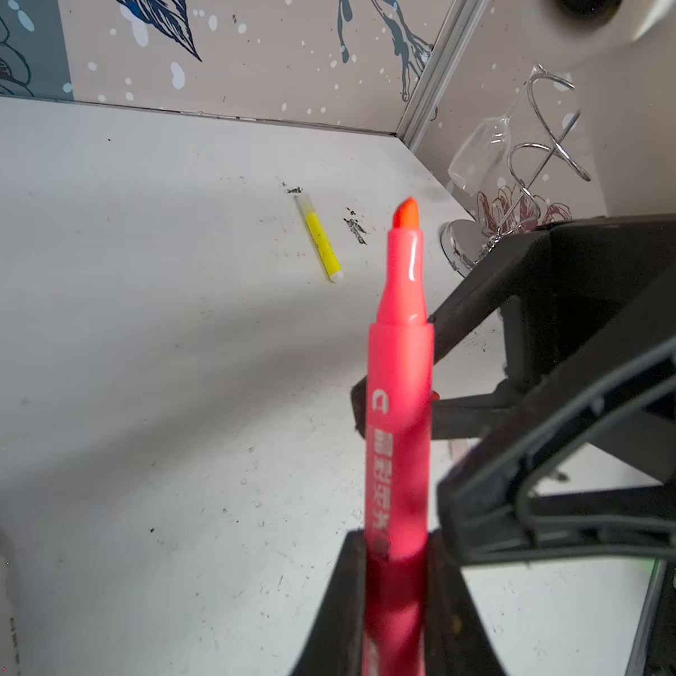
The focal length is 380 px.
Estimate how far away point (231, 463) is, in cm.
26.3
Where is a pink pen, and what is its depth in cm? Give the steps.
Pixel: (401, 334)
Endpoints: (365, 436), (429, 438)
Size in pixels = √((429 − 365)² + (438 − 436)²) = 64 px
Actual size ≈ 1.4 cm
Depth = focal length × actual size ÷ size in pixels = 380 × 1.4 ÷ 64 = 8.3 cm
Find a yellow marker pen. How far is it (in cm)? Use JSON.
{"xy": [303, 200], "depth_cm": 47.9}
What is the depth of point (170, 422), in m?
0.261
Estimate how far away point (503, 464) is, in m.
0.062
